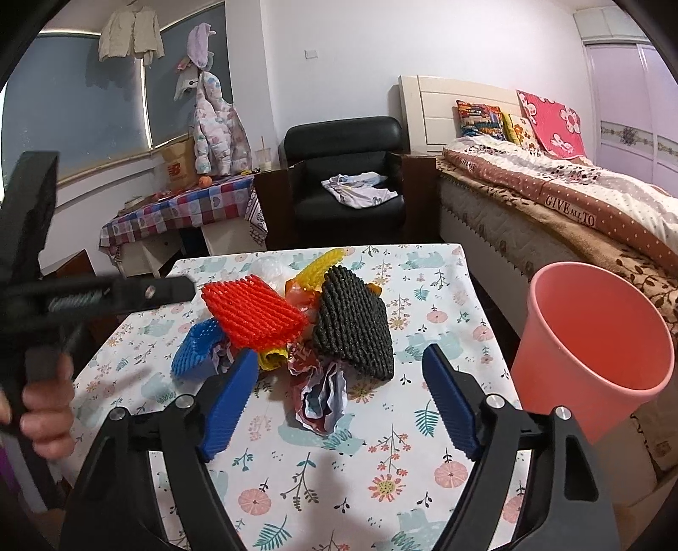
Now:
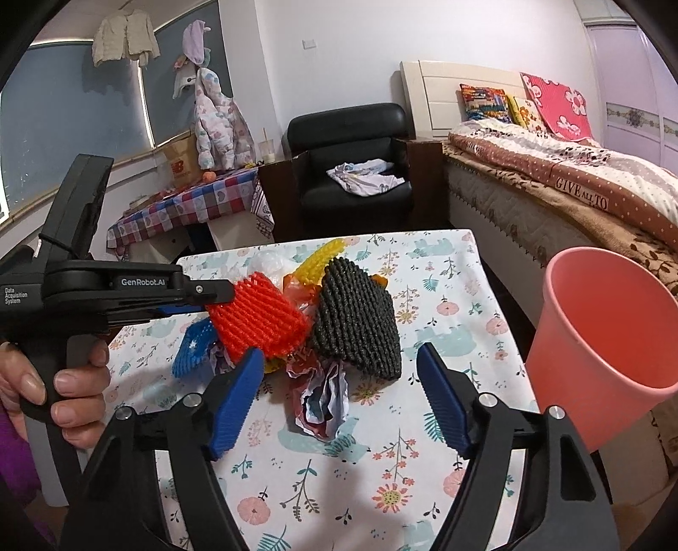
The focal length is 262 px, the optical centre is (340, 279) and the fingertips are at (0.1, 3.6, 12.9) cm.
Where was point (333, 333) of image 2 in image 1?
[333, 334]
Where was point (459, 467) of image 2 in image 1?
[449, 460]
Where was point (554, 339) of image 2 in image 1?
[537, 346]
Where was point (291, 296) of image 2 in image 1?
[292, 300]
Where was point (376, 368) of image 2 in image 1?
[372, 368]
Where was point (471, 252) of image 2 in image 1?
[460, 265]
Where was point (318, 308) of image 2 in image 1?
[318, 312]
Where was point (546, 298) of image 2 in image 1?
[530, 308]
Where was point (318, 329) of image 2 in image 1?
[320, 329]
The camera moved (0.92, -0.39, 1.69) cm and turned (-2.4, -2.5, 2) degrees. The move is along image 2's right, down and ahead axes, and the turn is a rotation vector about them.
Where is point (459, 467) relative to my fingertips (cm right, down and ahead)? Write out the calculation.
In image 1: (449, 460)
Lens distortion: too large to triangulate
Depth ≈ 11.9 cm
Right of the camera ≈ 7.5 cm
Down from the camera ≈ 11.8 cm
From the fingertips = (right, down, depth) - fingertips = (7.5, 11.8, 11.9) - (0.1, 3.6, 12.9) = (7.4, 8.2, -1.0) cm
Would closing now pinch that exact spot? no
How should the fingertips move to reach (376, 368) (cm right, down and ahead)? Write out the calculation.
In image 1: (372, 368)
Lens distortion: small
With the camera's turn undone = (372, 368) rotated by (2.4, 2.5, -2) degrees = (386, 355)
Shift in y = 355 - 368 = -13 px
Pixels from centre = 355 - 279 = 76 px
Depth = (focal length · move down - pixels from centre · move ahead) / shift = (262 · (-0.39) - 76 · 1.69) / (-13) = (-102.18 - 128.44) / (-13) = -230.62 / (-13) = 17.7 cm
Right of the camera ≈ 2.6 cm
Down from the camera ≈ 6.3 cm
From the fingertips = (right, down, depth) - fingertips = (2.6, 6.3, 17.7) - (0.1, 3.6, 12.9) = (2.5, 2.7, 4.8) cm
Would closing now pinch that exact spot? no
